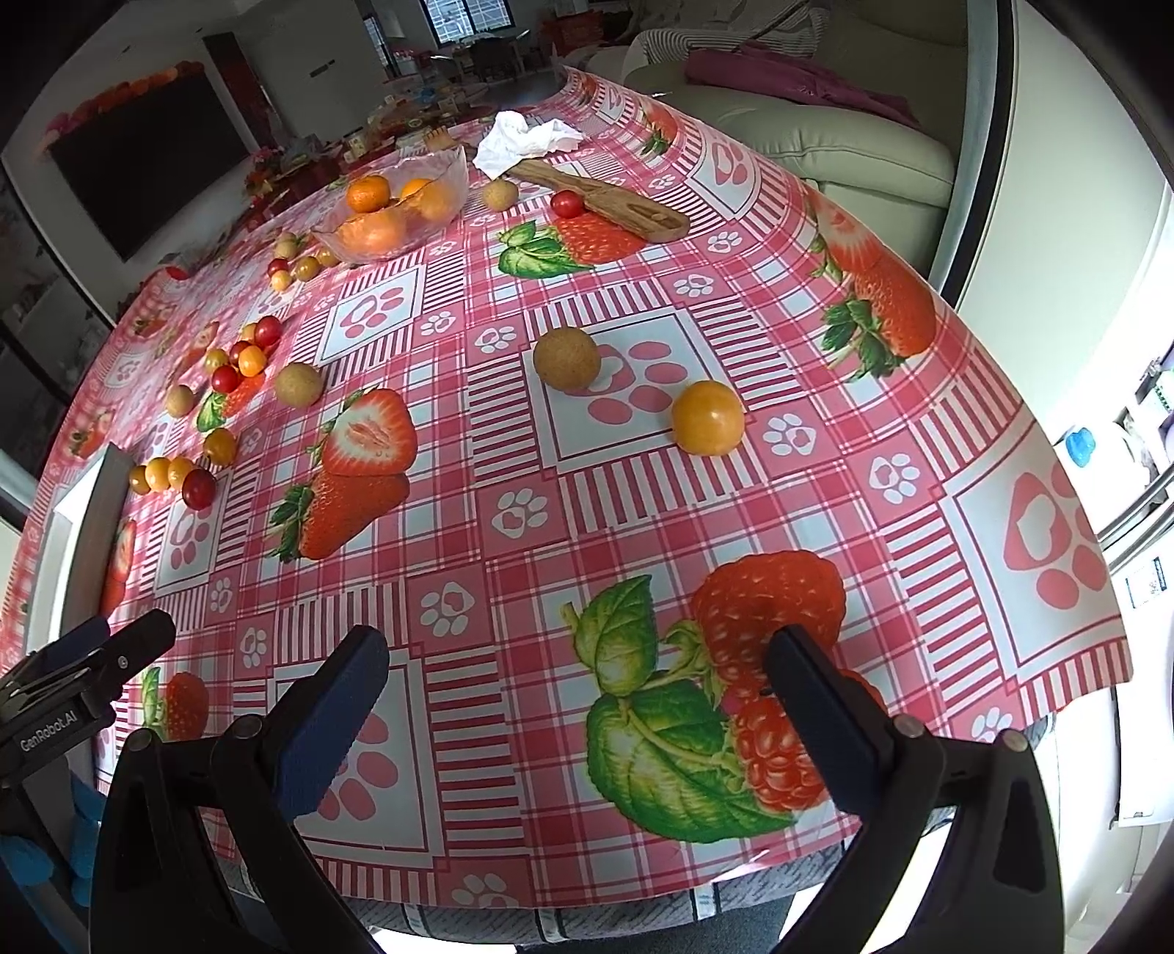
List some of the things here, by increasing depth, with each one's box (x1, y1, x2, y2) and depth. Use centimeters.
- yellow tomato: [671, 381, 745, 456], 13.3 cm
- red cherry tomato: [181, 468, 217, 511], 18.6 cm
- yellow tomato: [203, 428, 237, 466], 19.6 cm
- red cherry tomato: [550, 190, 585, 218], 23.4 cm
- yellow tomato: [238, 345, 266, 378], 23.5 cm
- red cherry tomato: [211, 365, 241, 394], 23.8 cm
- clear plastic bowl: [311, 148, 468, 264], 24.2 cm
- red cherry tomato: [254, 315, 282, 349], 25.2 cm
- orange fruit: [346, 175, 392, 214], 26.6 cm
- white tissue: [473, 111, 585, 179], 29.3 cm

